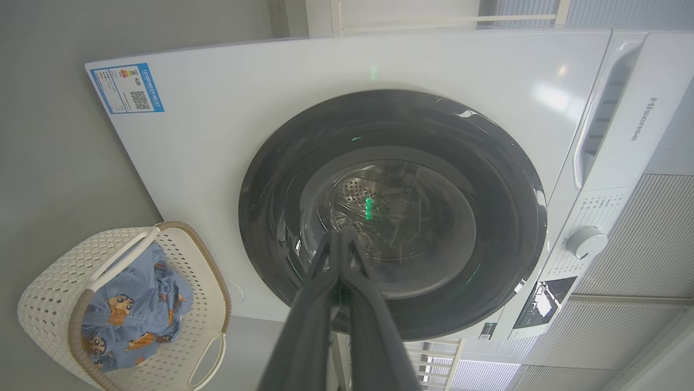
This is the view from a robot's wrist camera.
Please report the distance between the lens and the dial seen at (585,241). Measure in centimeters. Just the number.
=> 37.3
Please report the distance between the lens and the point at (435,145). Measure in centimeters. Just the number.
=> 33.0
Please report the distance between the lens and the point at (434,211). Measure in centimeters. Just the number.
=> 43.7
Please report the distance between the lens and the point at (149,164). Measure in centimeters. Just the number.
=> 44.1
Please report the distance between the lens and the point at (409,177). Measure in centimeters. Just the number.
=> 41.6
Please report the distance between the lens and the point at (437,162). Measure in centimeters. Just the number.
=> 35.2
